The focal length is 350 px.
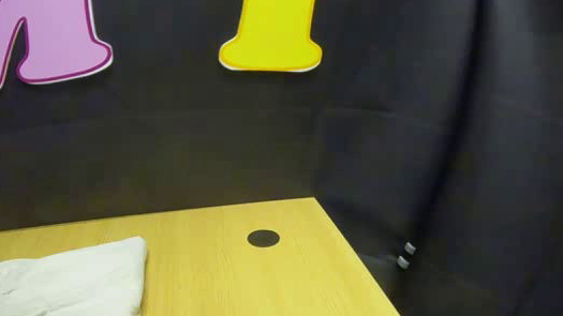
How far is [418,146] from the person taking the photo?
0.663 m

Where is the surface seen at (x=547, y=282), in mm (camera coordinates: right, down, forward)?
(510, 219, 464)

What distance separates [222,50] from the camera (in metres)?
0.505

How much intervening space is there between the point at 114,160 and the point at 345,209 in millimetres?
480

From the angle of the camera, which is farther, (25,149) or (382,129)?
(382,129)

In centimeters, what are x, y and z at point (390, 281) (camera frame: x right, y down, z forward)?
(27.5, 32.9, 76.0)

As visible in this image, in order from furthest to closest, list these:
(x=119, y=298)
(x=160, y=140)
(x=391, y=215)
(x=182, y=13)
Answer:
(x=391, y=215) > (x=160, y=140) > (x=182, y=13) > (x=119, y=298)

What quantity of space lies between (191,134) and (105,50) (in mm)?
217

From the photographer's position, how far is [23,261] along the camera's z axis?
435 mm

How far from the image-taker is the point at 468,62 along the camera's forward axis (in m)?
0.608

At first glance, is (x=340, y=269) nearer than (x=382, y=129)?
Yes

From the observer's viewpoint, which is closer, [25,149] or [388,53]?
[25,149]

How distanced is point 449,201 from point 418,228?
117mm

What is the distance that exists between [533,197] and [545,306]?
9.46 inches

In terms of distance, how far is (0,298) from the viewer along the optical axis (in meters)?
0.350

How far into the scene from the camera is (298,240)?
57.3cm

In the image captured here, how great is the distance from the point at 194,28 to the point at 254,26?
3.49 inches

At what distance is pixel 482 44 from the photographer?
22.87 inches

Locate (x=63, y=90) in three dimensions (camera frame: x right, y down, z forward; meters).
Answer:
(-0.328, -0.141, 0.451)

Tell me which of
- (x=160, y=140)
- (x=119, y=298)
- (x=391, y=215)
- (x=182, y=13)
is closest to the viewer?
(x=119, y=298)

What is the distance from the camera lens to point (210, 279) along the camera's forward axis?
466 mm

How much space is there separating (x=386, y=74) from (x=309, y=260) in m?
0.404

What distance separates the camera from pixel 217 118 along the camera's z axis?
56.5 cm
